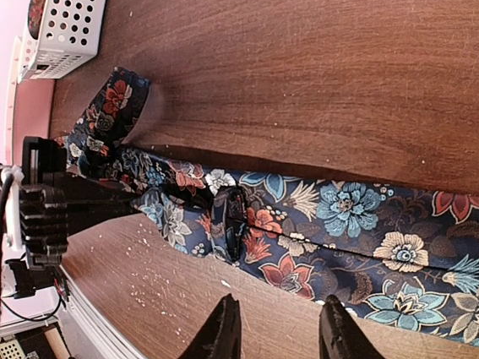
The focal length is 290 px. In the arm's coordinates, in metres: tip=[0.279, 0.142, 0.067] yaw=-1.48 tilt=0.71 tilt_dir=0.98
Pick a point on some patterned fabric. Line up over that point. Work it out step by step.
Patterned fabric: pixel (438, 263)
Going straight down, the gripper lands at: (333, 266)
Offset right in the image ~ 0.051 m
Offset up in the image ~ 0.006 m
Image right, in the arm's axes = (cos(yaw), sin(yaw)) = (cos(-1.48), sin(-1.48)) = (0.091, -0.996)
Image up, in the arm's axes = (-sin(yaw), cos(yaw)) = (0.996, 0.091)
Move = offset right * image right + offset up * image up = 0.051 * (0.091, -0.996) + 0.006 * (0.996, 0.091) = (0.011, -0.050) m
Target = tip + move = (0.279, 0.142) + (0.011, -0.050) = (0.290, 0.092) m
Distance to move = sqrt(0.011**2 + (-0.050)**2) = 0.051 m
Lined up before moving (within 0.02 m)? 0.051 >= 0.02, so no
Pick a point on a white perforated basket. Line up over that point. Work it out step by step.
White perforated basket: pixel (66, 43)
Going straight down, the gripper lands at: (333, 266)
Offset right in the image ~ -0.286 m
Offset up in the image ~ 0.192 m
Image right, in the arm's axes = (cos(yaw), sin(yaw)) = (cos(-1.48), sin(-1.48)) = (0.091, -0.996)
Image up, in the arm's axes = (-sin(yaw), cos(yaw)) = (0.996, 0.091)
Move = offset right * image right + offset up * image up = -0.286 * (0.091, -0.996) + 0.192 * (0.996, 0.091) = (0.165, 0.302) m
Target = tip + move = (0.279, 0.142) + (0.165, 0.302) = (0.444, 0.444) m
Distance to move = sqrt(0.165**2 + 0.302**2) = 0.344 m
Lined up before moving (within 0.02 m)? 0.344 >= 0.02, so no
